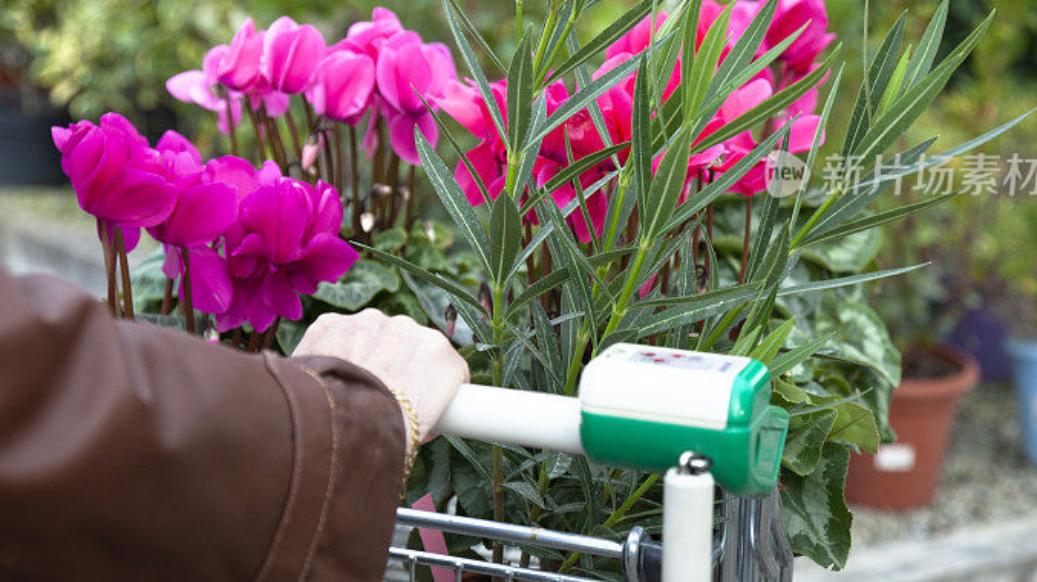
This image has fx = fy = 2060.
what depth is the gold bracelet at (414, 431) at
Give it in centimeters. 102.1 centimeters or so.
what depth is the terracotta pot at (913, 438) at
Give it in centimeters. 248.9 centimeters or so.
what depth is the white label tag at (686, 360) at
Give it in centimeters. 97.4 centimeters or so.
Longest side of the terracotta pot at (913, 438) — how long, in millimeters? Approximately 218 millimeters.
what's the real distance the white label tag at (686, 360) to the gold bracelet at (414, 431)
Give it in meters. Somewhere around 0.144 meters.
